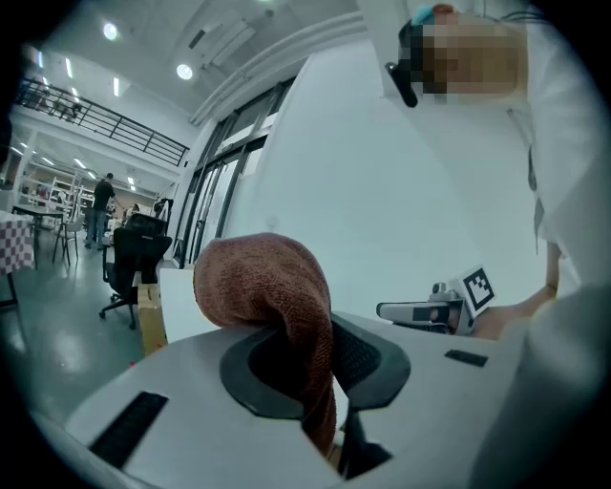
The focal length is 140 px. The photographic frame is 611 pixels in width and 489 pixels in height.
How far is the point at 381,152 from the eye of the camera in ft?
2.587

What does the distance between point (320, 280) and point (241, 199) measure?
226.6cm

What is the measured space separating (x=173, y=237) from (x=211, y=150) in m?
2.690

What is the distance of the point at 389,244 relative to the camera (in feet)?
2.272

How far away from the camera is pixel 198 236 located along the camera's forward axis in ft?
8.008

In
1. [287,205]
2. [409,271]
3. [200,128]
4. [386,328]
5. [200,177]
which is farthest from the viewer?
[200,128]

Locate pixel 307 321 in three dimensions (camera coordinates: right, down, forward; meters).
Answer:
(0.001, 0.049, 0.081)

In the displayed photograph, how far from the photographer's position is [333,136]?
3.246ft

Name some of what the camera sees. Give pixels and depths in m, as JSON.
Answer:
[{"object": "cloth", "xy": [271, 283], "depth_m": 0.083}]

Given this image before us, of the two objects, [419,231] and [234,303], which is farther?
[419,231]

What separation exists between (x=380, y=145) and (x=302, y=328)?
111.1 cm

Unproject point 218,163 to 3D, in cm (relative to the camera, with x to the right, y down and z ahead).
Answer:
(-197.3, -173.7, 268.8)

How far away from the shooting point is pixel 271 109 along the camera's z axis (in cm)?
220.2

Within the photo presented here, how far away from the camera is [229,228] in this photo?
2.020 metres

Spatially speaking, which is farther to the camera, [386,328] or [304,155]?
[304,155]

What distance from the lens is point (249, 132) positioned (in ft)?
7.623

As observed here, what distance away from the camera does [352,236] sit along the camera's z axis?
2.605 feet

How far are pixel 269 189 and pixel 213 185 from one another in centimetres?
221.3
